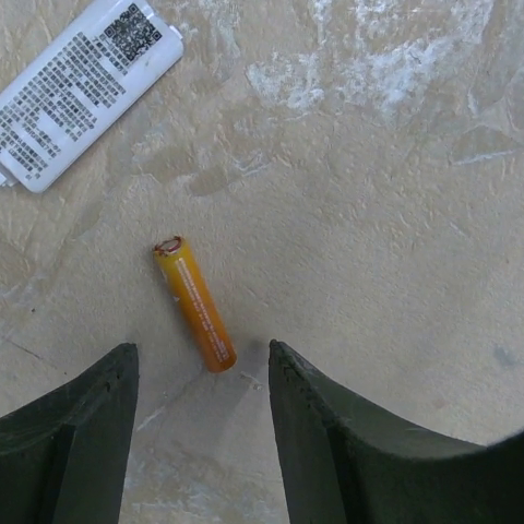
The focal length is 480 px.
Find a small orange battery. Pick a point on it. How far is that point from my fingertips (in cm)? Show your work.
Where the fingertips would meet: pixel (201, 352), depth ≈ 14.8 cm
Small orange battery: pixel (170, 251), depth ≈ 13.4 cm
Forward = object depth − fingertip depth = 13.4 − 14.8 = -1.4 cm
Right of the fingertips ≈ -0.8 cm
Down from the fingertips ≈ -3.1 cm
Straight-line distance = √(forward² + right² + down²) = √((-1.4)² + (-0.8)² + (-3.1)²) = 3.5 cm
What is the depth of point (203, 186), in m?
0.138
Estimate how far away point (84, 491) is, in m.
0.083
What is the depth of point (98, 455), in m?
0.093
